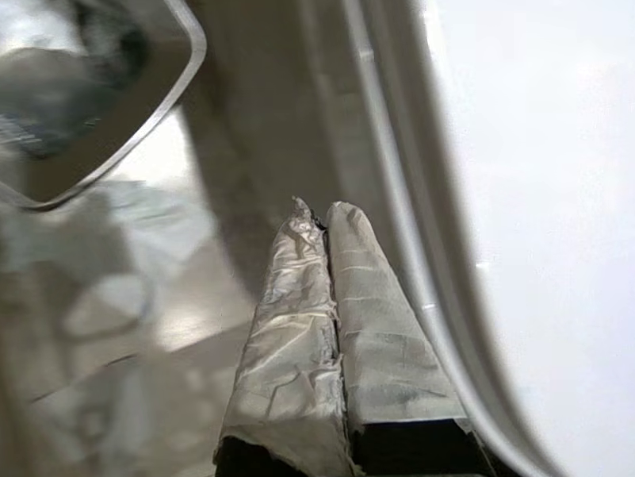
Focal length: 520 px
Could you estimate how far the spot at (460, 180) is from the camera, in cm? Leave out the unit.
26.1
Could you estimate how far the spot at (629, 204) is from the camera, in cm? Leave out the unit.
30.3
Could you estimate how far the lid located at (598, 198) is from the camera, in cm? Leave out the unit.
29.4
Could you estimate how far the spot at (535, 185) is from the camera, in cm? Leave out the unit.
27.7
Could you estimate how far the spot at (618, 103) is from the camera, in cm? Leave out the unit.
28.8
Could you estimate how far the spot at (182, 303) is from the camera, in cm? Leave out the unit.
66.8
